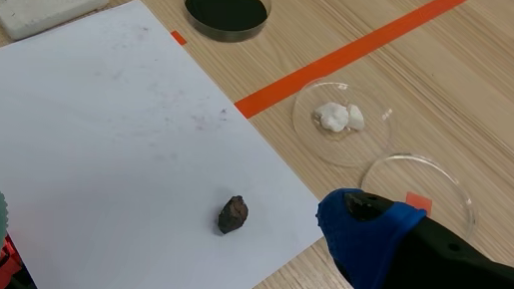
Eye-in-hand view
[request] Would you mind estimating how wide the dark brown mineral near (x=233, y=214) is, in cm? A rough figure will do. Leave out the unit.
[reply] 2
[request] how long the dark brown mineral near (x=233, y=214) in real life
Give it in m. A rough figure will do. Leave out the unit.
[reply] 0.03
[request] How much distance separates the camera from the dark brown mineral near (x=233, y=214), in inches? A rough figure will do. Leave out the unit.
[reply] 11
